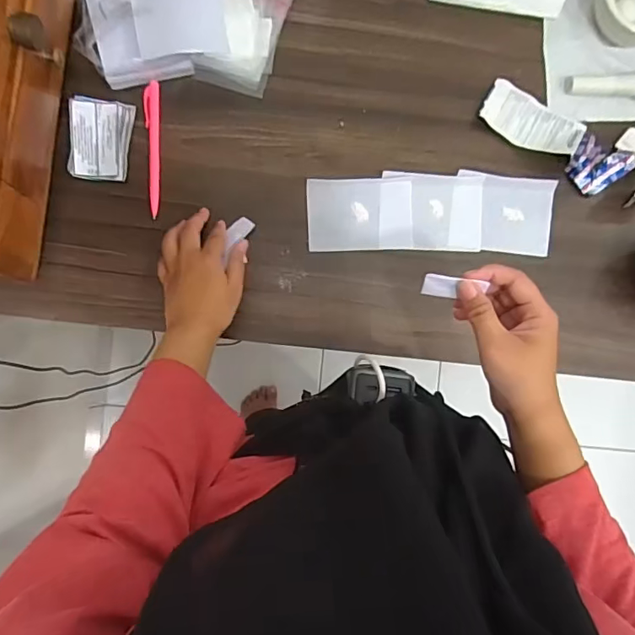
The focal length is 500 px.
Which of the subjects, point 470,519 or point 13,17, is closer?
point 470,519

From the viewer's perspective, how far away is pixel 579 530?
0.991 feet

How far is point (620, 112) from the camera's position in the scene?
54.9 centimetres

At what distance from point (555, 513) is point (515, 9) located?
52.5 centimetres

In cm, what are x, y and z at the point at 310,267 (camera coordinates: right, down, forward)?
(-0.6, -5.0, 52.8)

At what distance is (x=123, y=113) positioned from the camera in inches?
20.70

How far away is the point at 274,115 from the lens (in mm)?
544

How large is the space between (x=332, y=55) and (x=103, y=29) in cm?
22.8

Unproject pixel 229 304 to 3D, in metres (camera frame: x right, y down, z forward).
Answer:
(-0.081, -0.010, 0.467)

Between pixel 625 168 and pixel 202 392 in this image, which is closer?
pixel 202 392

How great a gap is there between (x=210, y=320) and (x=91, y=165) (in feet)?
0.685

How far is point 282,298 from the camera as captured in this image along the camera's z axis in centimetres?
52.0

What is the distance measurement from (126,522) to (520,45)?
0.597 meters

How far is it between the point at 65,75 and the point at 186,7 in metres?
0.135

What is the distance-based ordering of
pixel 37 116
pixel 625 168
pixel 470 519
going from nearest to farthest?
1. pixel 470 519
2. pixel 37 116
3. pixel 625 168

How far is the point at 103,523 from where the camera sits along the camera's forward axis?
0.287 m

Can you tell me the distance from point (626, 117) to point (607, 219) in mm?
108

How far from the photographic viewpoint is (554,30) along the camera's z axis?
0.566 m

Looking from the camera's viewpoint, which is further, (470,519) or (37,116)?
(37,116)

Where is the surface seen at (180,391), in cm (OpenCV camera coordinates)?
(-10.6, 5.9, 38.5)

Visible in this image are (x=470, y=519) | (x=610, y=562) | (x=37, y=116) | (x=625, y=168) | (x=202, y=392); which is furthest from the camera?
(x=625, y=168)

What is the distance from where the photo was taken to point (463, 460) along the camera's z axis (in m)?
0.302

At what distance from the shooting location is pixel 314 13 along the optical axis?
1.836 feet
